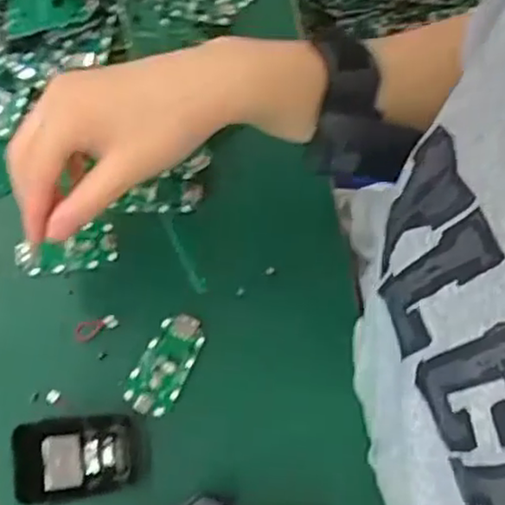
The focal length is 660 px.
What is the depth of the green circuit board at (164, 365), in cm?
41.2
